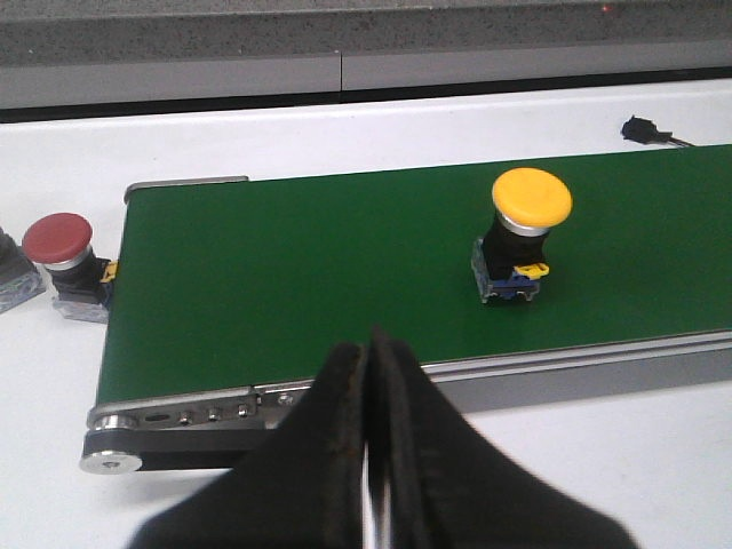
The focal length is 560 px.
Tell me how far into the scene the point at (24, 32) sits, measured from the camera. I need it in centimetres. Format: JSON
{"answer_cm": 44.5}

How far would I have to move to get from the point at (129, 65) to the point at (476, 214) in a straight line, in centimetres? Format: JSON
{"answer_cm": 32.8}

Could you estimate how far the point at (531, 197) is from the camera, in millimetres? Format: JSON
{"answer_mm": 270}

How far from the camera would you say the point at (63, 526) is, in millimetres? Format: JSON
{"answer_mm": 303}

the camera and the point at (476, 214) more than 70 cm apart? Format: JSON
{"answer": false}

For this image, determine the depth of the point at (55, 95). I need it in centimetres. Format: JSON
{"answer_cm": 50.0}

